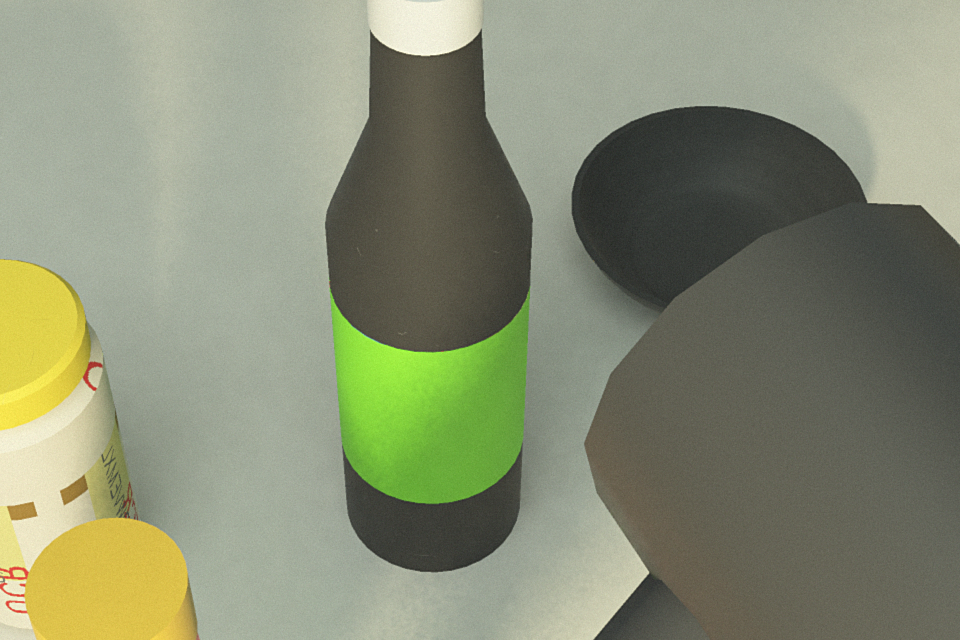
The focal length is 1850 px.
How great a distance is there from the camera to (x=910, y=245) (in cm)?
27.7

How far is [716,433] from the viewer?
26.6 cm

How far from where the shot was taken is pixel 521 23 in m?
0.802

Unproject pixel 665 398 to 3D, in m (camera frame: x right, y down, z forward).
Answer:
(0.028, 0.012, 0.274)

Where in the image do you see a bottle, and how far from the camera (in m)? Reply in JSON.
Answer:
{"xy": [430, 298], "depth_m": 0.513}

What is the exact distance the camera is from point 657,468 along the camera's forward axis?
10.83 inches

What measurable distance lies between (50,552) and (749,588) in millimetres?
147

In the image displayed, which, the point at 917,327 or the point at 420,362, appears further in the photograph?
the point at 420,362

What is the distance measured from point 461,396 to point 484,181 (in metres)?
0.076

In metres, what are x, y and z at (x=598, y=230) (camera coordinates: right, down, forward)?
(0.045, -0.034, 0.698)

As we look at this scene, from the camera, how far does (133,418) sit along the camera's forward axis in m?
0.658

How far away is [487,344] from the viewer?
0.536 metres

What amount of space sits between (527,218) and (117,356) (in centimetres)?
21.4

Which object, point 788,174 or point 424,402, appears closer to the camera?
point 424,402

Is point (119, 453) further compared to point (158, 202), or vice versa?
point (158, 202)

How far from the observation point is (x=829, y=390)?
25.9cm

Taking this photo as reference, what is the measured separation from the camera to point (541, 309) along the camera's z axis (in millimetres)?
694

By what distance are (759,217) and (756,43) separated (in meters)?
0.108
